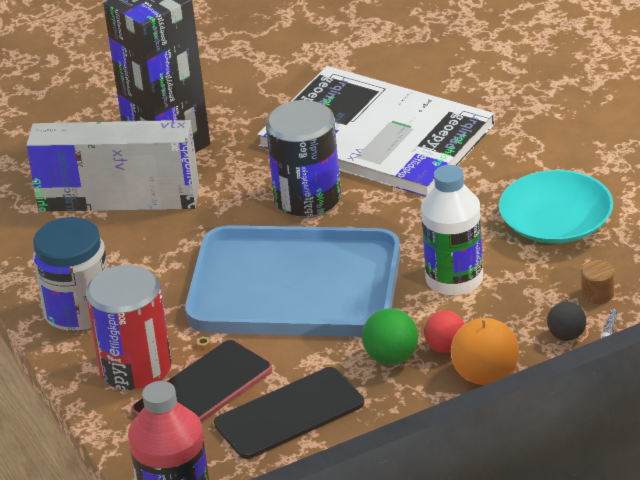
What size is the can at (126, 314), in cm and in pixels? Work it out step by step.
Real size ≈ 12.6 cm
Edge pixels: (119, 266), (139, 389)
Apparent size = √((139 - 119)² + (389 - 266)²) = 125 px
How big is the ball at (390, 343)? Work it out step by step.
Real size ≈ 5.6 cm
Edge pixels: (390, 308), (390, 364)
Apparent size = 364 - 308 = 56 px
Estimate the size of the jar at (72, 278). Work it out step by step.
Real size ≈ 11.7 cm
Edge pixels: (63, 218), (81, 330)
Apparent size = √((81 - 63)² + (330 - 218)²) = 113 px
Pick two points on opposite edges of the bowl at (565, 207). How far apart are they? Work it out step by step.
Real size ≈ 12.0 cm
Edge pixels: (499, 207), (612, 207)
Apparent size = 612 - 499 = 113 px
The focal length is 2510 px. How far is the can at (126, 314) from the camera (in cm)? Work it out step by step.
Distance = focal length · real size / apparent size = 2510 · 12.6 / 125 = 253.0 cm
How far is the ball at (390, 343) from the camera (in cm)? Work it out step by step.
Distance = focal length · real size / apparent size = 2510 · 5.6 / 56 = 251.0 cm
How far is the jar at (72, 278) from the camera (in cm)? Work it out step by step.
Distance = focal length · real size / apparent size = 2510 · 11.7 / 113 = 259.9 cm
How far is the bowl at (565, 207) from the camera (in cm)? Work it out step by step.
Distance = focal length · real size / apparent size = 2510 · 12.0 / 113 = 266.5 cm
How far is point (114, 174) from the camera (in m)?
2.731
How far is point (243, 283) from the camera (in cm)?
264.0
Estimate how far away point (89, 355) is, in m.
2.571
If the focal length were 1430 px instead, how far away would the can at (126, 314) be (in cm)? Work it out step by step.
Distance = focal length · real size / apparent size = 1430 · 12.6 / 125 = 144.1 cm
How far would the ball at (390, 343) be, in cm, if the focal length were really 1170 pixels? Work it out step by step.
Distance = focal length · real size / apparent size = 1170 · 5.6 / 56 = 117.0 cm
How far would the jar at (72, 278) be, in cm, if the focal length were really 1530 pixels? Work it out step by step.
Distance = focal length · real size / apparent size = 1530 · 11.7 / 113 = 158.4 cm
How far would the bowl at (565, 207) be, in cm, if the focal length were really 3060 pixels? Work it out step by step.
Distance = focal length · real size / apparent size = 3060 · 12.0 / 113 = 325.0 cm
